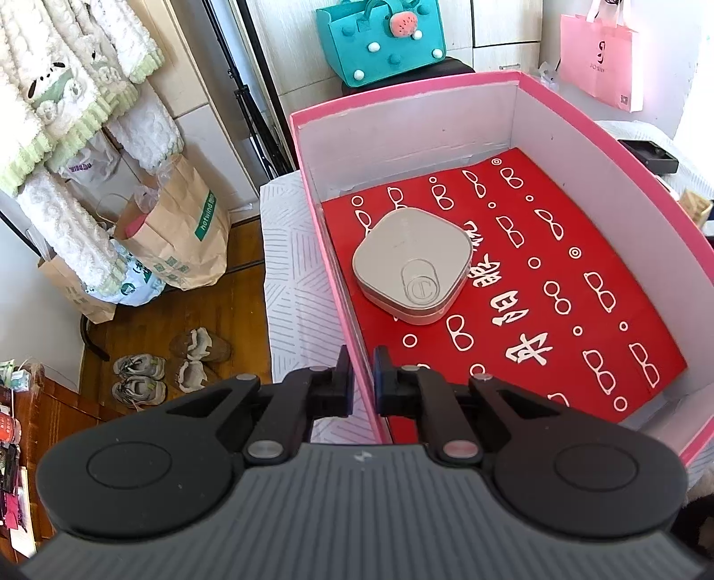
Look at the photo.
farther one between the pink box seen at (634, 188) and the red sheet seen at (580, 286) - The red sheet.
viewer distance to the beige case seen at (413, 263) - 227 mm.
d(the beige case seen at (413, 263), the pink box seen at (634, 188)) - 171 mm.
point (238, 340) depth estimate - 1020 mm.
